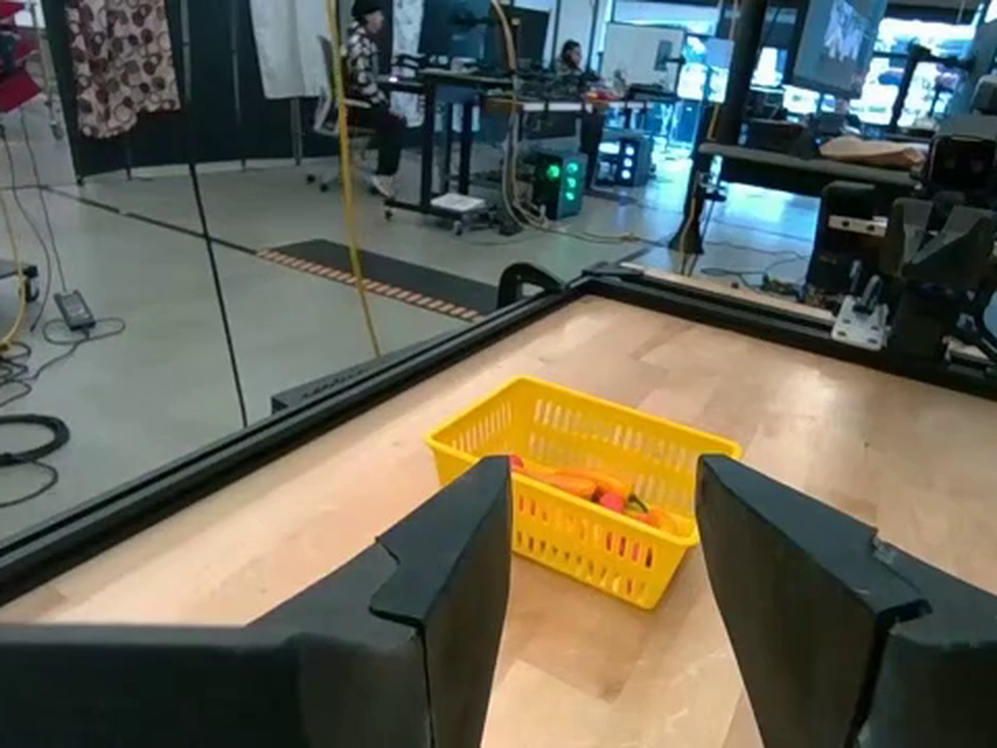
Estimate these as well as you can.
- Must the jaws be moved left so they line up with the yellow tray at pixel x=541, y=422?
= Yes.
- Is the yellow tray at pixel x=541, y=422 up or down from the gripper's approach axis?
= Down.
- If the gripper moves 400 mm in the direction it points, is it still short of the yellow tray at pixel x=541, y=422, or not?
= No.
